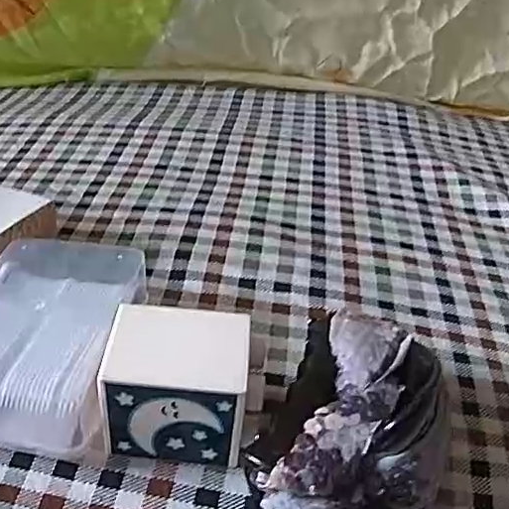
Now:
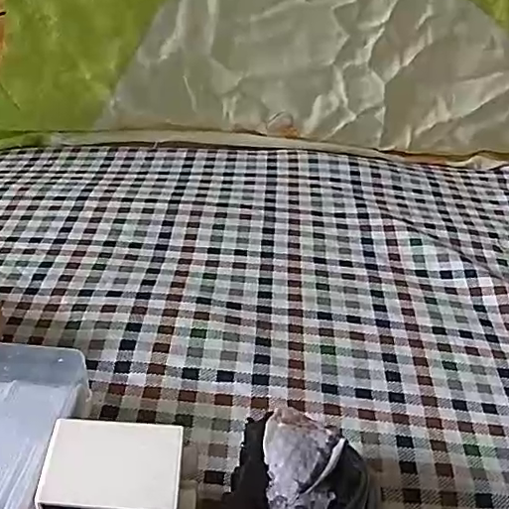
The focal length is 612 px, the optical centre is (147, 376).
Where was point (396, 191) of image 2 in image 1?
[443, 138]
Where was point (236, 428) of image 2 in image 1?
[295, 334]
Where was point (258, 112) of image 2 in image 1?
[308, 55]
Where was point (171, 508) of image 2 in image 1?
[240, 389]
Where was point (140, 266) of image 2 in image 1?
[192, 187]
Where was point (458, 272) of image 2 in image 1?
[506, 212]
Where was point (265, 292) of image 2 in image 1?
[318, 216]
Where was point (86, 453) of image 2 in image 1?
[152, 337]
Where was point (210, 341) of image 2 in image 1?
[266, 255]
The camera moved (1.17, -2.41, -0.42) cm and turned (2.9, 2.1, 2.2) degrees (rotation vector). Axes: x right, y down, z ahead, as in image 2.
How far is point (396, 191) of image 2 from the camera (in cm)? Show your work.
Same point in image 1: (443, 138)
Lens distortion: too large to triangulate
Depth ≈ 35.3 cm
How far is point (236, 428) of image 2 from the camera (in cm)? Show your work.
Same point in image 1: (295, 334)
Lens distortion: small
Without the rotation = (295, 334) rotated by (-2.9, -2.1, -2.2) degrees = (270, 360)
Disparity in y = 360 − 428 = -68 px
Pixels from centre = 360 − 376 = -16 px
Depth = (focal length × move down − pixels from centre × move ahead) / disparity = (612 × (-2.41) − (-16) × (-0.42)) / (-68) = (-1474.92 − 6.72) / (-68) = -1481.64 / (-68) = 21.8 cm
